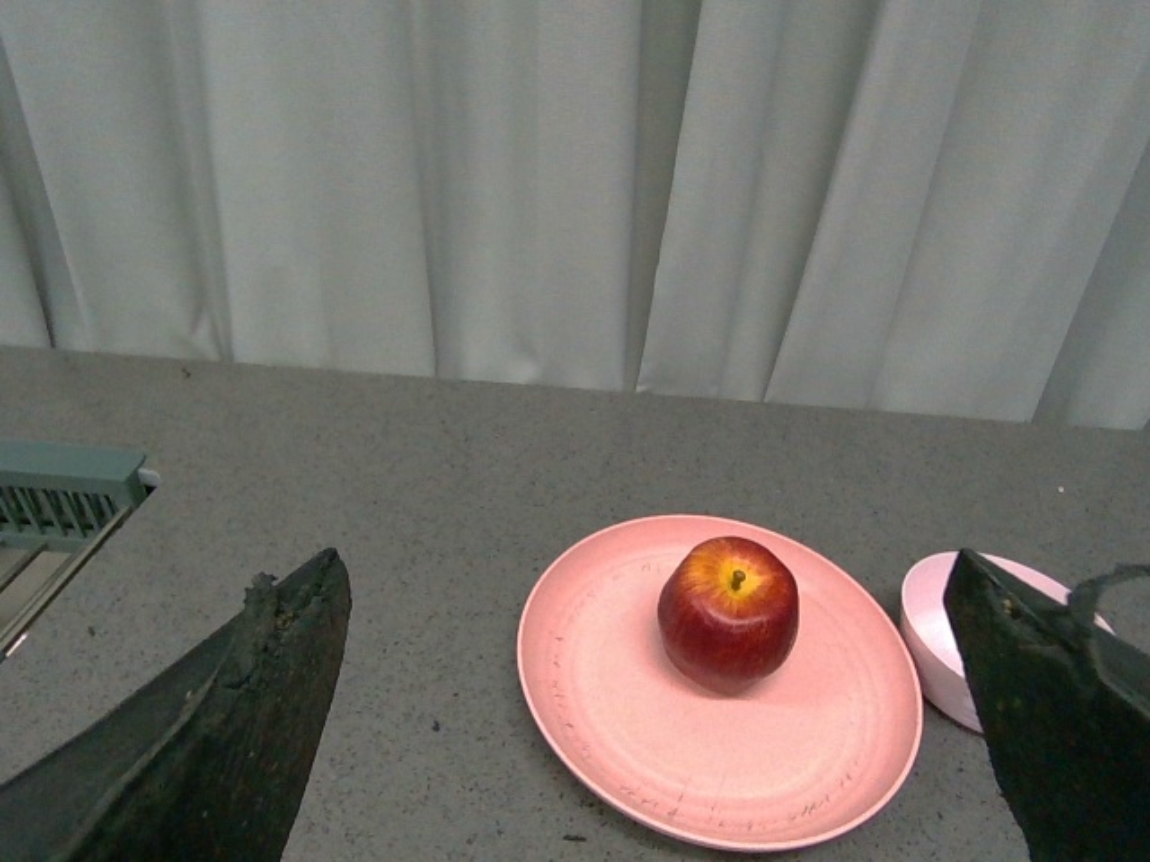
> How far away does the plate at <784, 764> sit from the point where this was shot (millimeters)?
382 mm
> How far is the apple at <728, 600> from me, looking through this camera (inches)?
15.2 in
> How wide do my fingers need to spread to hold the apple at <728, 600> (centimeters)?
8.3 cm
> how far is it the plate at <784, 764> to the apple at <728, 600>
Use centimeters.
9.2 cm
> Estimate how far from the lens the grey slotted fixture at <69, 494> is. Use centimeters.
58.2 cm
